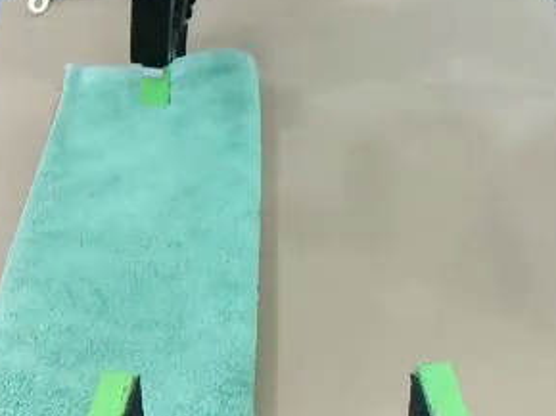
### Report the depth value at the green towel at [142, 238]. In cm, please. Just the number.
47.1

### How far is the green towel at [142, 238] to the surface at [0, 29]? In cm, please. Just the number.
33.2

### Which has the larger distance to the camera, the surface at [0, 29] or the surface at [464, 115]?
surface at [0, 29]

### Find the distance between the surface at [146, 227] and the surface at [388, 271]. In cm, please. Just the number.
16.8

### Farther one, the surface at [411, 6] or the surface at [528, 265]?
surface at [411, 6]

